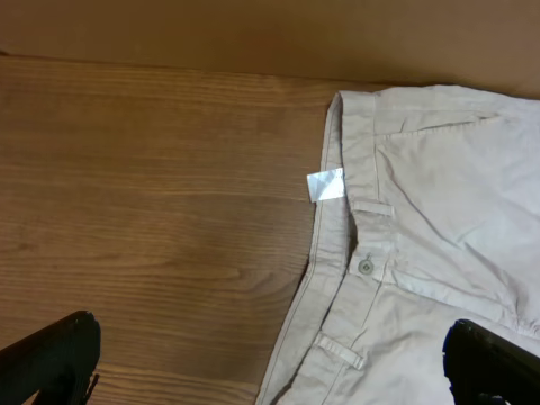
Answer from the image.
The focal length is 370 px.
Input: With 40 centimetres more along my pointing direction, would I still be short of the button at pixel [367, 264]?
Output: No
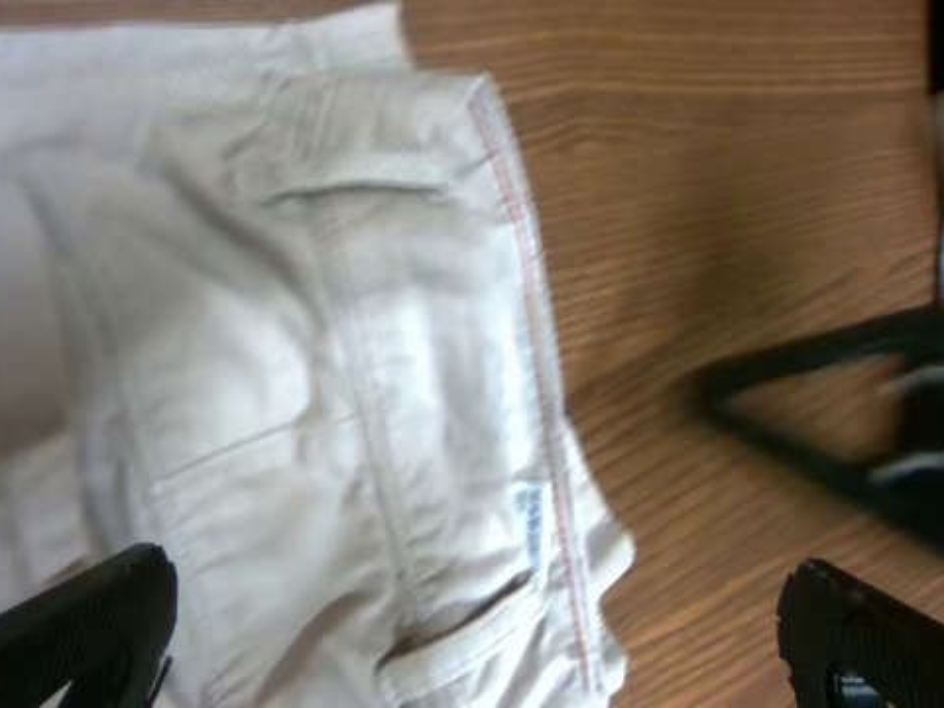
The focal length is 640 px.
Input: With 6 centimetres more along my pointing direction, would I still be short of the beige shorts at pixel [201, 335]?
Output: Yes
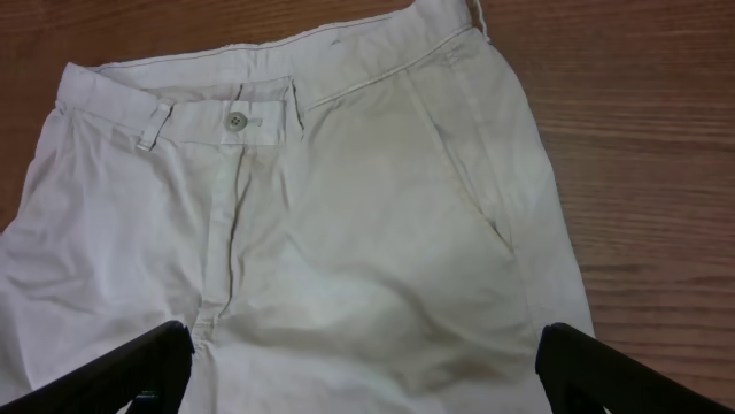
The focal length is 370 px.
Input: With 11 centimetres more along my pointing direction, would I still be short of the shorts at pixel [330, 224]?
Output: Yes
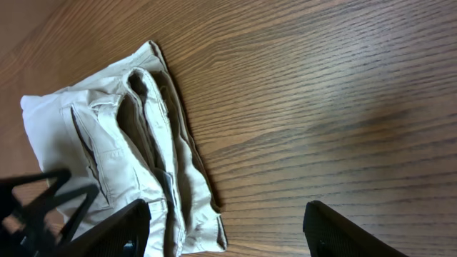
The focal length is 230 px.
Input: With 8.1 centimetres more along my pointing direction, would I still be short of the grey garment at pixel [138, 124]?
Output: Yes
